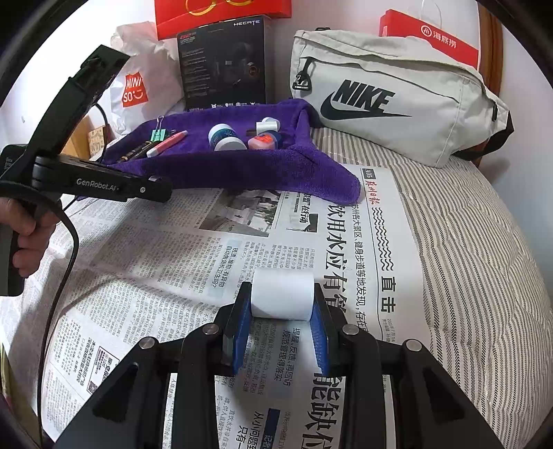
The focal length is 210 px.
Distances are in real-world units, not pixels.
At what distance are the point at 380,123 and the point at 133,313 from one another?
0.360 meters

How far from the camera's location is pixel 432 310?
11.2 centimetres

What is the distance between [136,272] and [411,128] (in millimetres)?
362

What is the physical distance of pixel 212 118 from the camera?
33.5 centimetres

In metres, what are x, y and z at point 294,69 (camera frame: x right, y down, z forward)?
(0.025, -0.300, 0.299)

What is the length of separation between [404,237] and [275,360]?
0.135 m

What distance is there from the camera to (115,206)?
0.655 ft

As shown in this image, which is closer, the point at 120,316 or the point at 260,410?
the point at 260,410

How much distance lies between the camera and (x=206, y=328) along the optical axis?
7.8 centimetres

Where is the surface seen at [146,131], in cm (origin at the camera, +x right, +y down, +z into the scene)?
(-27.3, -20.9, 32.9)

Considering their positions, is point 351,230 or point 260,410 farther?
point 351,230

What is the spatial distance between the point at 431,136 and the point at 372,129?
0.094 m

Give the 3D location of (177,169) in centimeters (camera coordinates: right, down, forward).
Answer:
(-10.8, -6.8, 19.6)

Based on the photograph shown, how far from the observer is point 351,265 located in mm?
140

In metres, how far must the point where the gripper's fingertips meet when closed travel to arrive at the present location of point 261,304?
0.028

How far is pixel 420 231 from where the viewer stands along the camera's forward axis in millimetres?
163

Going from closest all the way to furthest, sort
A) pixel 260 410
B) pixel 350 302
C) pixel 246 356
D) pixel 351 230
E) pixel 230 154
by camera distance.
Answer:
pixel 260 410 → pixel 246 356 → pixel 350 302 → pixel 351 230 → pixel 230 154

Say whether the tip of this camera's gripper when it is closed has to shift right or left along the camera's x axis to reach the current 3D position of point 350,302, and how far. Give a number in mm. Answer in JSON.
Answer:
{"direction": "right", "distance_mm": 41}

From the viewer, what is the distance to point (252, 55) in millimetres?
321

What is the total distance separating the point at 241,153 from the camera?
0.183 m

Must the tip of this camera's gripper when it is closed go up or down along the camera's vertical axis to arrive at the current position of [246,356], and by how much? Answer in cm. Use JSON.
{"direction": "down", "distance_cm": 2.9}

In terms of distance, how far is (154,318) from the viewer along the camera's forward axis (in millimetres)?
111

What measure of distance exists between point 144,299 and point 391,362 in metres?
0.148

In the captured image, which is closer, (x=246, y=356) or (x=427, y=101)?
(x=246, y=356)

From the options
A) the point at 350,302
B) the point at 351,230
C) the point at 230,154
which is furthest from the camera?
the point at 230,154

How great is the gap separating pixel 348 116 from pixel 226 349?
1.104 feet

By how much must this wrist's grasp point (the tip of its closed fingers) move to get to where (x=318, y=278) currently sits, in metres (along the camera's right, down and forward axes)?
(0.023, -0.008, 0.005)
